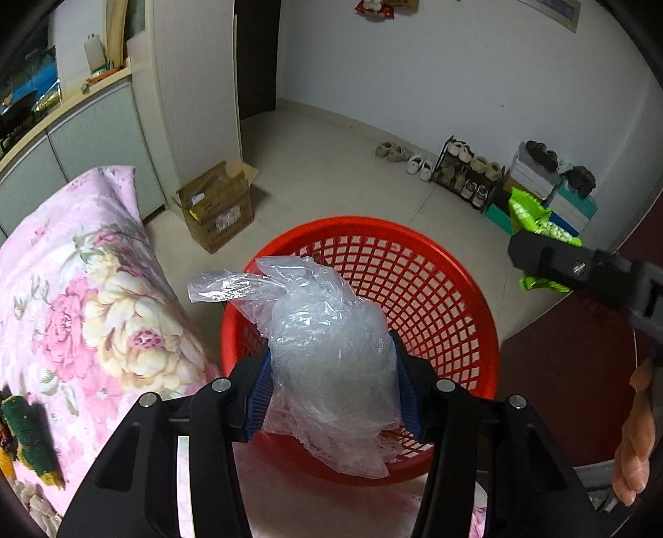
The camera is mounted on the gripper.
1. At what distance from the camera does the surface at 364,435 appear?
Looking through the camera, the surface at 364,435 is about 9.0 centimeters away.
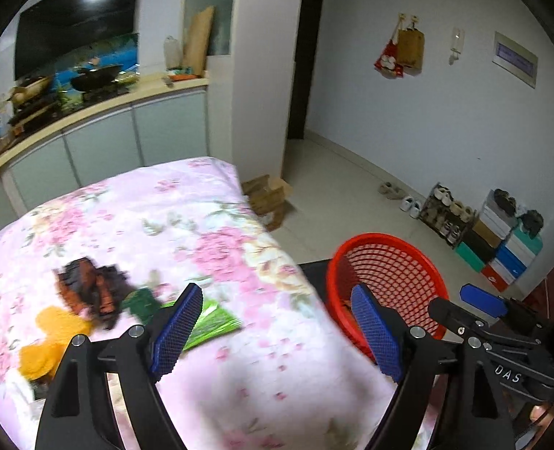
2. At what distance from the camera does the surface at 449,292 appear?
Looking through the camera, the surface at 449,292 is about 101.2 centimeters away.
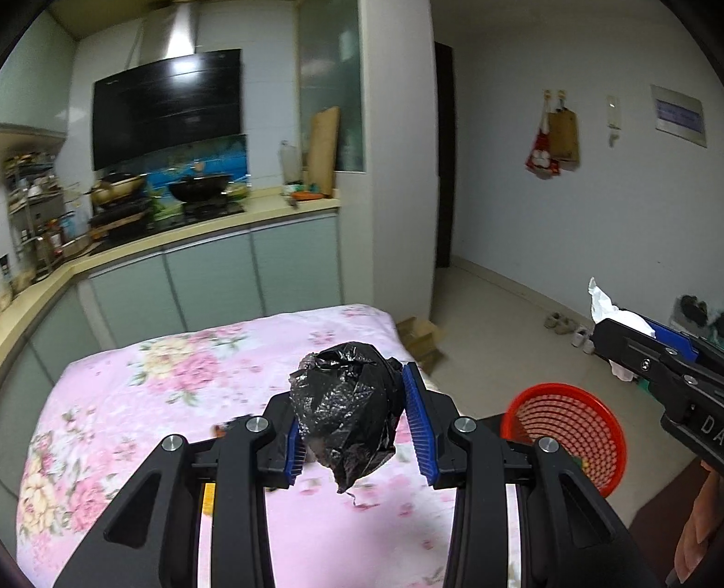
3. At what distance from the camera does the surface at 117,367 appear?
Looking through the camera, the surface at 117,367 is about 33.8 centimeters away.
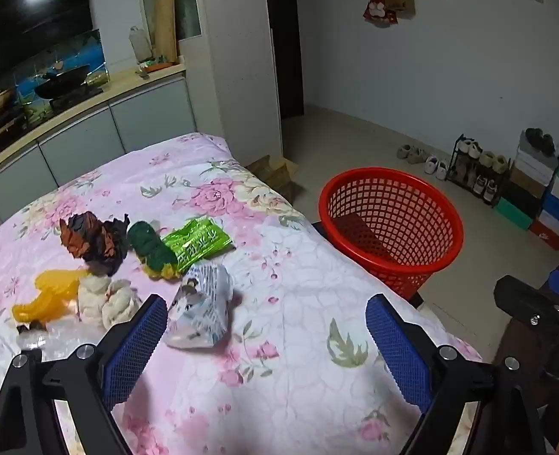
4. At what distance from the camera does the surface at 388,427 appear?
Looking through the camera, the surface at 388,427 is about 13.3 centimeters away.
